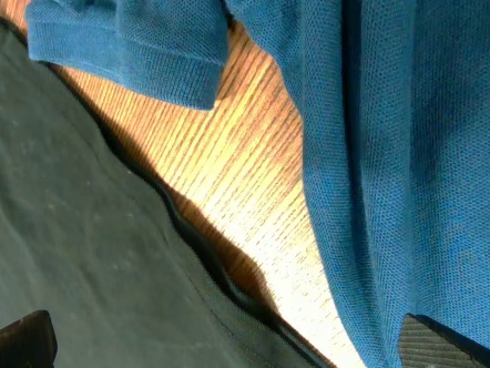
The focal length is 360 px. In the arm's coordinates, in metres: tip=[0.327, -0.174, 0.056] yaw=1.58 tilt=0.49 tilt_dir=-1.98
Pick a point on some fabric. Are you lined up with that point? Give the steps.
Fabric: pixel (64, 238)
Where the gripper would land: (305, 247)
Offset right in the image: about -0.155 m
Offset up in the image: about -0.024 m (as if seen from straight overhead; perspective puts the point's pixel above the landing spot)
Image right, in the arm's axes = (cos(yaw), sin(yaw)) = (cos(1.58), sin(1.58)) = (-0.009, 1.000)
Image up, in the arm's axes = (-sin(yaw), cos(yaw)) = (-1.000, -0.009)
Move = offset right * image right + offset up * image up = -0.155 * (-0.009, 1.000) + (-0.024) * (-1.000, -0.009) = (0.025, -0.155) m
Goal = tip + move = (0.327, -0.174) + (0.025, -0.155) = (0.352, -0.329) m
Length of the move = sqrt(0.025^2 + (-0.155)^2) = 0.157 m
Lined up (within 0.02 m)? 0.157 >= 0.02, so no
